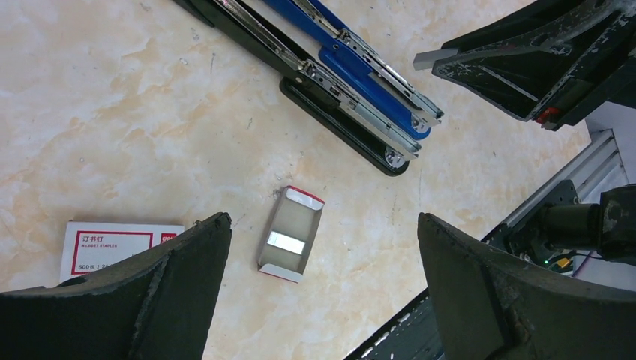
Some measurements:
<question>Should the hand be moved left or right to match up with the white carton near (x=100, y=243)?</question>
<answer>left</answer>
